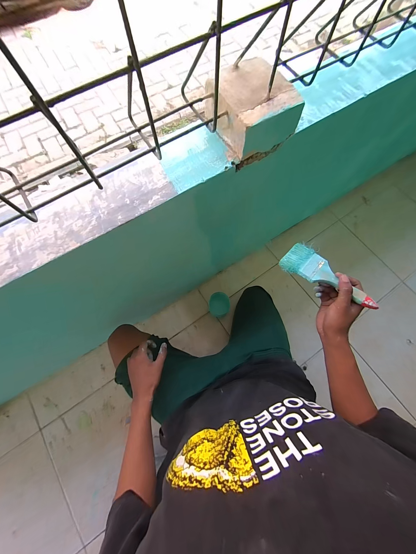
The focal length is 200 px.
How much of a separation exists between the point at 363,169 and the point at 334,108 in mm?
611

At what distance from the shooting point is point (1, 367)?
76.1cm

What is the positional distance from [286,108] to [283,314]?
76.2 cm

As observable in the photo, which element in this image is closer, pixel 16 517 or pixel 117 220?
pixel 117 220

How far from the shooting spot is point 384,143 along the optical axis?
0.72 metres

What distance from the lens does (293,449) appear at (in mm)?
245

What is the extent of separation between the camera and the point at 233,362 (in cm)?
57.8

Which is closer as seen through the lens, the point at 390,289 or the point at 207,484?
the point at 207,484

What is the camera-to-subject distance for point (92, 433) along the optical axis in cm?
76.2

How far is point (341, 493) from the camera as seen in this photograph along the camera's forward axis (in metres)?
0.19

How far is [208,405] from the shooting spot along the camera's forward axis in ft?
1.35

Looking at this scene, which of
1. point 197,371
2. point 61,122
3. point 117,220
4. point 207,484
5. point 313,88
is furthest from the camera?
point 61,122

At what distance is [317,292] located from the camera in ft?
1.37

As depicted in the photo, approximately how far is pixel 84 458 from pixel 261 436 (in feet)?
2.71

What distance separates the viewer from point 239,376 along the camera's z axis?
55.4cm

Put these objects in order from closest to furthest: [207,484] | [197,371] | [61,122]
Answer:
1. [207,484]
2. [197,371]
3. [61,122]

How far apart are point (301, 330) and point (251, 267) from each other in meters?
0.35

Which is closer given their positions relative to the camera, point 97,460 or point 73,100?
point 97,460

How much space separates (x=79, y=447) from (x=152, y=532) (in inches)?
31.20

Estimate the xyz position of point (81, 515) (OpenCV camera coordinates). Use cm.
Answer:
(-44.1, 83.0, 70.0)

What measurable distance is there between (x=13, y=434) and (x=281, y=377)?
1.02m

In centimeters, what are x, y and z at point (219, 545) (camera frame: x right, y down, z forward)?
(1.0, 23.8, 17.8)

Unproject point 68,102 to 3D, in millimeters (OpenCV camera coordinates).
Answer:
(-1043, -1310, 1509)
